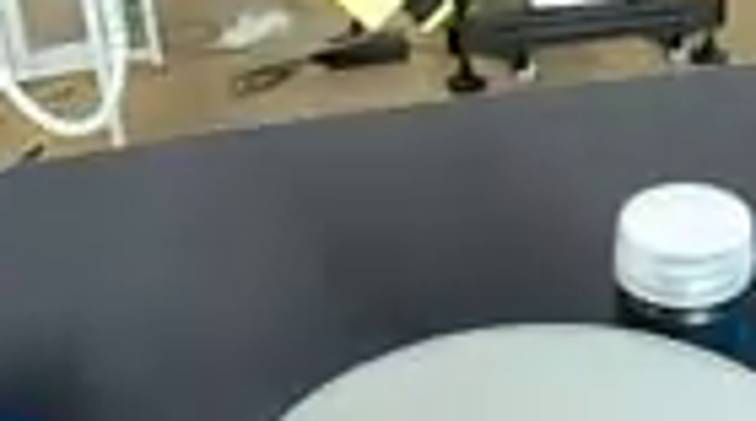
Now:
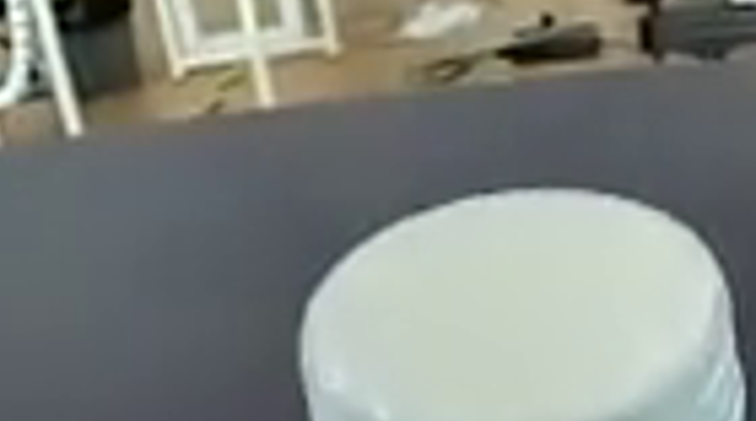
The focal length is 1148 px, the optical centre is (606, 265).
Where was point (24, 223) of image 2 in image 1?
[78, 228]
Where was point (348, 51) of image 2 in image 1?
[174, 61]
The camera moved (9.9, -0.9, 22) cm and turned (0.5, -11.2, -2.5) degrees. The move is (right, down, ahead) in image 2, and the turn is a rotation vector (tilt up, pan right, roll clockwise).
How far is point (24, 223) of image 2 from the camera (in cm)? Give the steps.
In image 1: (78, 228)
Lens distortion: too large to triangulate
Estimated depth ≈ 55.4 cm
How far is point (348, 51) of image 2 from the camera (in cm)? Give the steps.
In image 1: (174, 61)
Lens distortion: too large to triangulate
Estimated depth ≈ 289.1 cm
